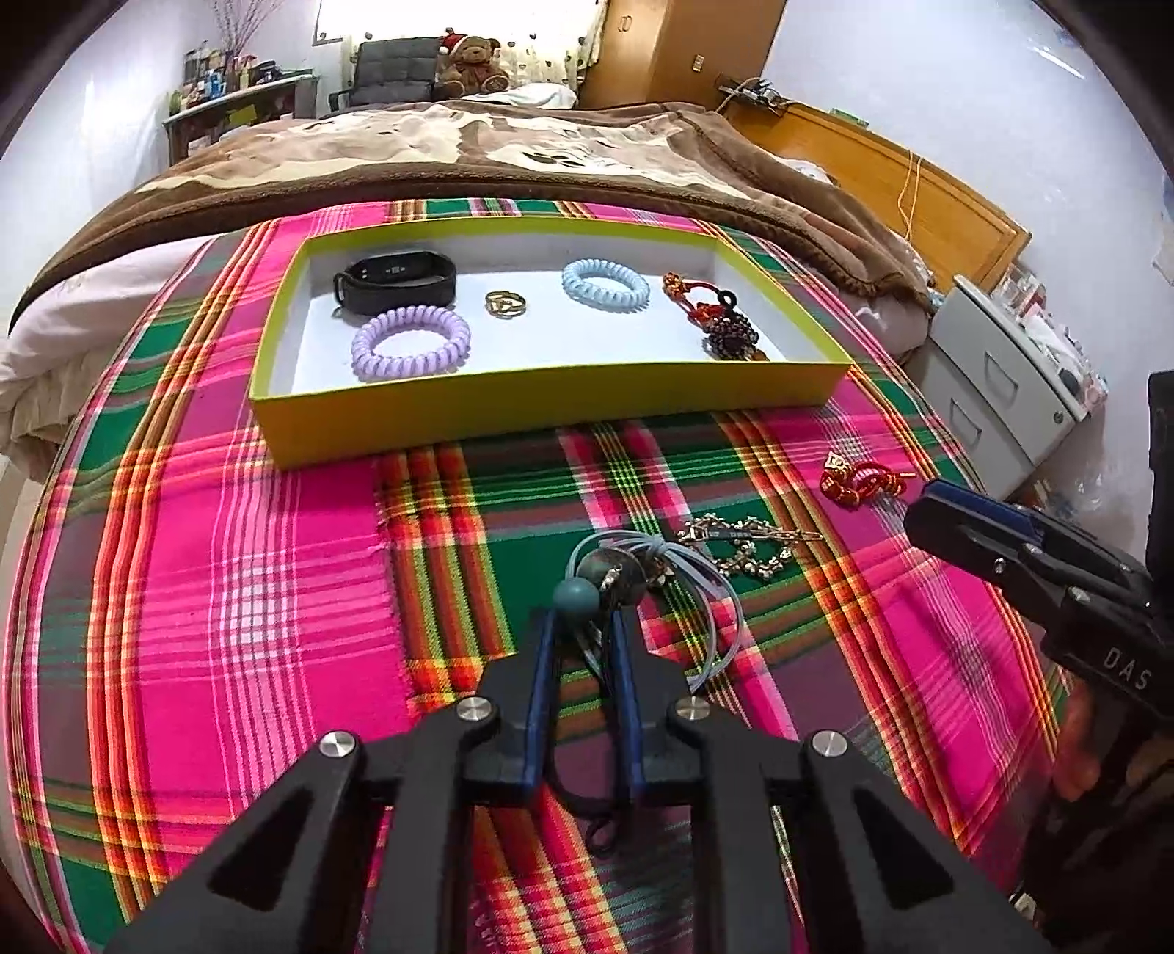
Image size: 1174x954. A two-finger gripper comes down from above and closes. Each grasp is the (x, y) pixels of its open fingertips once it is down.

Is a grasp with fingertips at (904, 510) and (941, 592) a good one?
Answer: No

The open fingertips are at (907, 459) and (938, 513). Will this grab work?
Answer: No

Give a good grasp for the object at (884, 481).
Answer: [[872, 464], [897, 514]]

